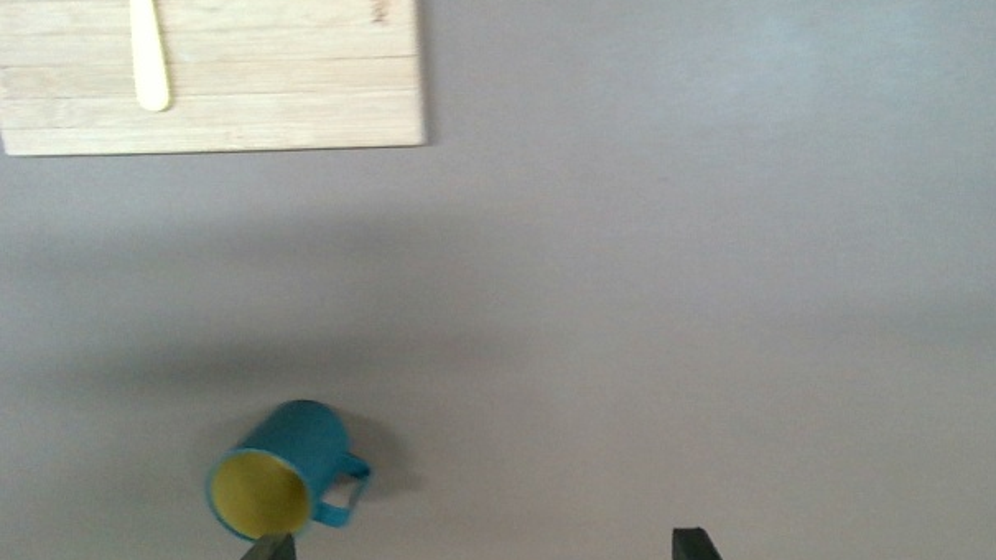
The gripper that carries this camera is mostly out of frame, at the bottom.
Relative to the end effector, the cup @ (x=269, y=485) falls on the left.
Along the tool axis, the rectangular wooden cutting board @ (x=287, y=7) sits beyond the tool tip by 12.4 inches.
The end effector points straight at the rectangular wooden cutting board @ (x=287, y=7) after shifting 6.3 inches left and 9.4 inches up.
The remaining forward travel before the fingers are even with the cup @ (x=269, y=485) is 13.1 inches.
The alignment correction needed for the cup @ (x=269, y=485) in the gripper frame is 7.7 inches left and 4.8 inches down.
